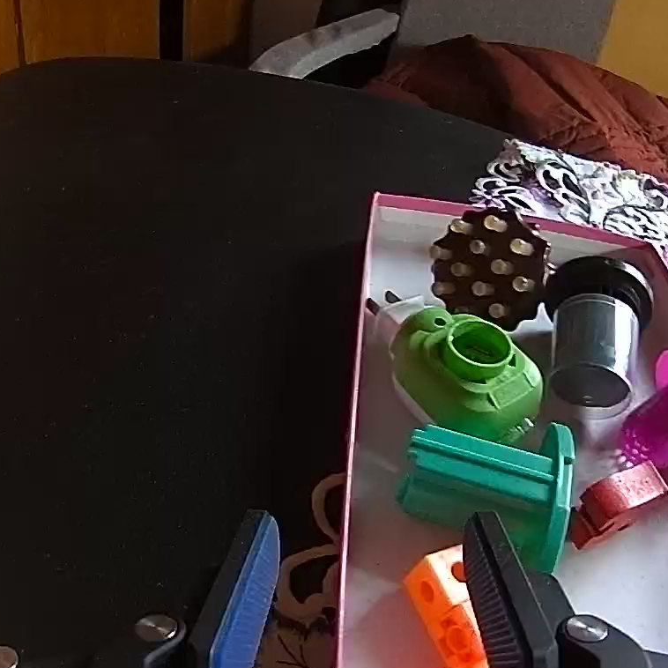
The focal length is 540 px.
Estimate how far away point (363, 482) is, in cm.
21.3
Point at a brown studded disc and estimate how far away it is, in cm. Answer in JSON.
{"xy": [488, 267], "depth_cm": 25.8}
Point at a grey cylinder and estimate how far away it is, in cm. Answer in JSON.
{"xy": [598, 329], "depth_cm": 23.0}
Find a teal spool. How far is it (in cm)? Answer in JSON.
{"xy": [488, 479], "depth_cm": 18.1}
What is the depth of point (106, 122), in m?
0.41
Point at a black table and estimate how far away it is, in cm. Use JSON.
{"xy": [73, 257], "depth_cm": 29.0}
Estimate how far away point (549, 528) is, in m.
0.17
